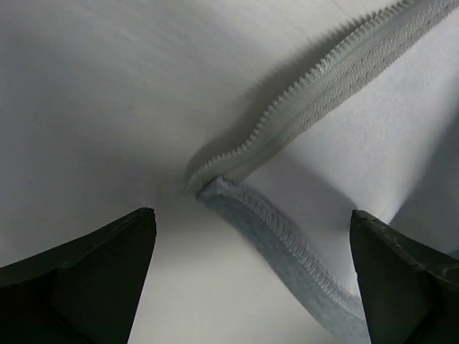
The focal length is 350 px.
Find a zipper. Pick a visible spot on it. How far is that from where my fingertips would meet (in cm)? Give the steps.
Where the fingertips would meet: pixel (250, 217), depth ≈ 14.9 cm
Zipper: pixel (373, 46), depth ≈ 12.8 cm
Forward = object depth - fingertip depth = 12.8 - 14.9 = -2.1 cm
Right of the fingertips ≈ 4.5 cm
Down from the fingertips ≈ -6.5 cm
Distance = √(forward² + right² + down²) = √((-2.1)² + 4.5² + (-6.5)²) = 8.2 cm
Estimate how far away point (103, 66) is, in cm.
10.7
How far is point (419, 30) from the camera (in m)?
0.129
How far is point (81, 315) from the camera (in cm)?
9.1
